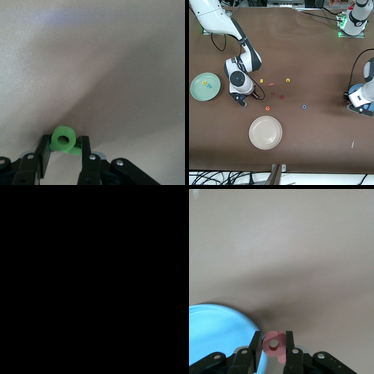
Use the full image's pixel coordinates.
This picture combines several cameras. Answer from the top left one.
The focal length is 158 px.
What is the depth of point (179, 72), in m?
0.152
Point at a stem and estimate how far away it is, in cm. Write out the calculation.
Location: (57, 136)
Opposite edges: (64, 152), (69, 127)
Apparent size = sqrt((69 - 64)**2 + (152 - 127)**2) = 25 px
True size ~ 2.5 cm
Distance from the camera = focal length * true size / apparent size = 158 * 2.5 / 25 = 15.8 cm
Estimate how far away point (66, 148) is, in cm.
15.0
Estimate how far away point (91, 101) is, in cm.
15.2
